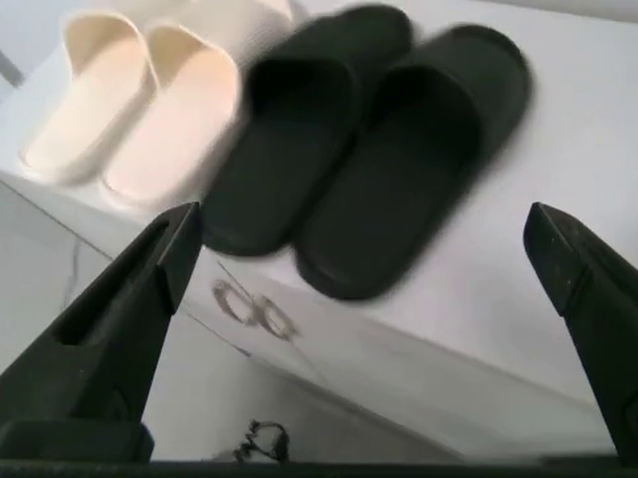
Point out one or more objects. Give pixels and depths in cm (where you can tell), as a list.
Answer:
- handles (246, 306)
- white slippers (141, 92)
- black slippers (366, 133): 32.2 cm

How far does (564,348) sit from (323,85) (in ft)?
0.821

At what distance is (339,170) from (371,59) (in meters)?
0.088

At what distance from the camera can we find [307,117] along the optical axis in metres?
0.332

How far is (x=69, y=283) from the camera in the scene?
3.760 ft

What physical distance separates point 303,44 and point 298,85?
0.107 feet

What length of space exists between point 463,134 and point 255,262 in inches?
6.83

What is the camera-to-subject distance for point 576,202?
0.997 ft

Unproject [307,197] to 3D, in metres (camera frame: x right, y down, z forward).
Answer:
(-0.008, -0.030, 0.309)

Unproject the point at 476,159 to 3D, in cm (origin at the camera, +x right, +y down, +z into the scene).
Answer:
(10.6, -5.3, 28.7)

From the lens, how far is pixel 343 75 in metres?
0.314

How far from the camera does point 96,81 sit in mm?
413

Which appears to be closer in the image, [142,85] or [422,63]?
[422,63]

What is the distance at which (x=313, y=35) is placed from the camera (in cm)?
33.1

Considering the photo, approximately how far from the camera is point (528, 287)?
0.924ft

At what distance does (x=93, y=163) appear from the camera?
14.95 inches
